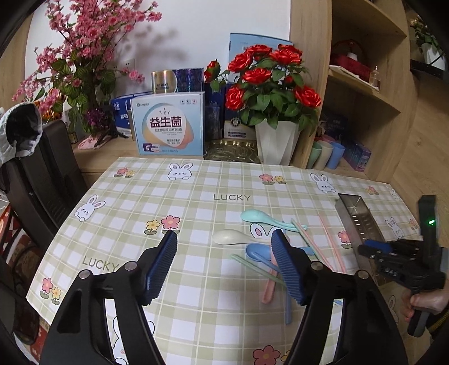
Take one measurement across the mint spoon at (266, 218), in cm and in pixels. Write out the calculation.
Real size ~ 12.4 cm
Edge pixels: (240, 213), (294, 224)
Apparent size = sqrt((294 - 240)**2 + (224 - 213)**2) = 55 px
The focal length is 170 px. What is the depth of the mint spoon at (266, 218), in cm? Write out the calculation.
Depth = focal length * real size / apparent size = 170 * 12.4 / 55 = 38.3 cm
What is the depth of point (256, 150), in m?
0.714
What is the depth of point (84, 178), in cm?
60.1
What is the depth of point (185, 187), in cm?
45.3
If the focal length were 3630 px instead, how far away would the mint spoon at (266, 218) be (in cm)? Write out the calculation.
Depth = focal length * real size / apparent size = 3630 * 12.4 / 55 = 818.4 cm
